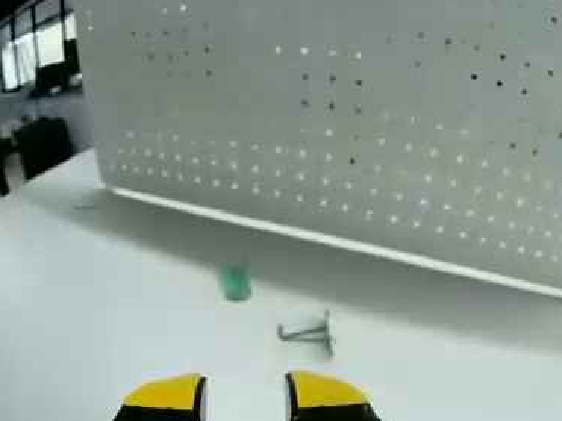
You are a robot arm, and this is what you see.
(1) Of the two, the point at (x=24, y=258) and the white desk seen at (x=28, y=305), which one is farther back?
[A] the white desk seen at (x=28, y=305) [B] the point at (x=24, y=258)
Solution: B
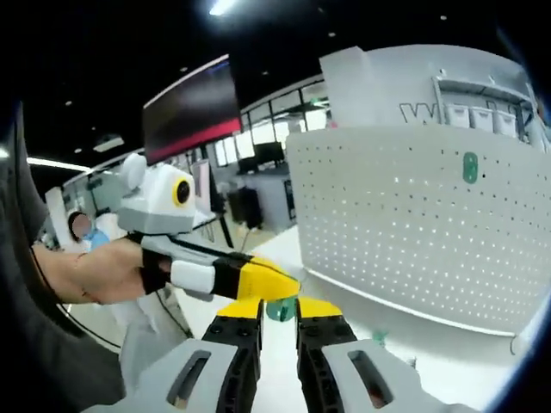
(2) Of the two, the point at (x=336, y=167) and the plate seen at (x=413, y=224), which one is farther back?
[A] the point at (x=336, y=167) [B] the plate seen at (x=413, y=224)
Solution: A
